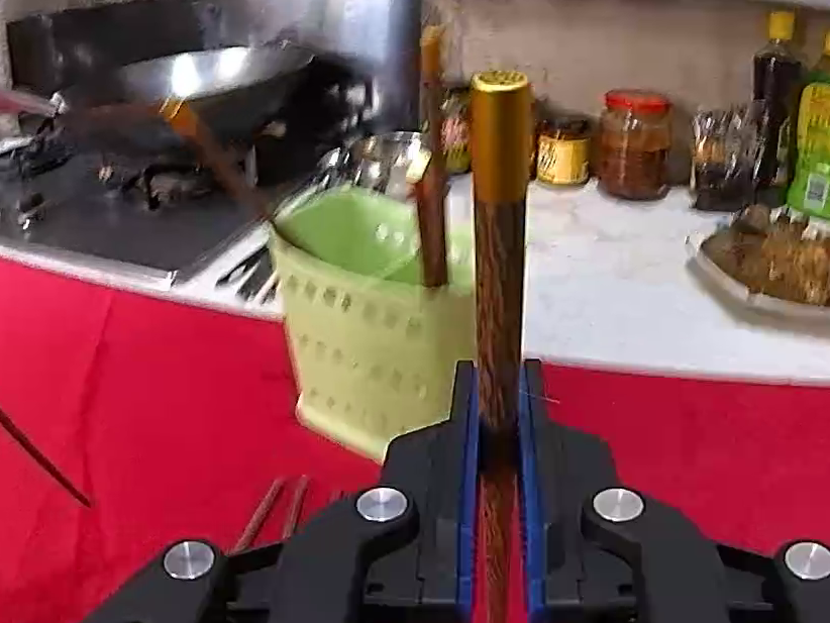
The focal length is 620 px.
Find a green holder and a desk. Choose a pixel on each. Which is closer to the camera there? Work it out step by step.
Green holder: pixel (367, 326), depth: about 32.6 cm
Desk: pixel (649, 286), depth: about 58.1 cm
Compare the depths: 32.6 < 58.1
Answer: green holder
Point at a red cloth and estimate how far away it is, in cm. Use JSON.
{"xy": [84, 397], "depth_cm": 38.3}
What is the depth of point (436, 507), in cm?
7.7
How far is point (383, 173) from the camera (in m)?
0.742
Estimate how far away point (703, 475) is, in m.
0.351
